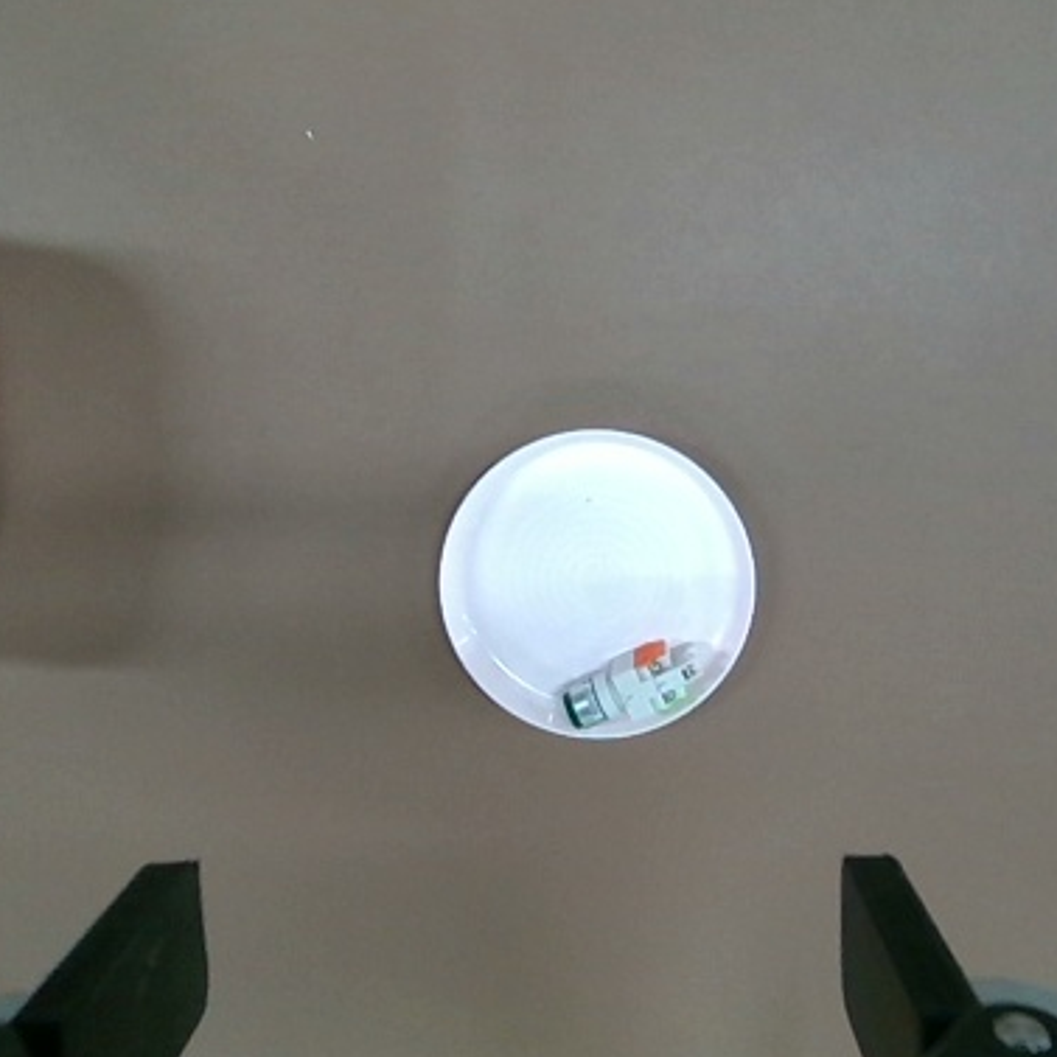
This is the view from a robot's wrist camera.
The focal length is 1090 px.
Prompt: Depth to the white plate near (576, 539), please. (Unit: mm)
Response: approx. 640 millimeters

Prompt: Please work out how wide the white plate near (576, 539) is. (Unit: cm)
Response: approx. 18.5 centimeters

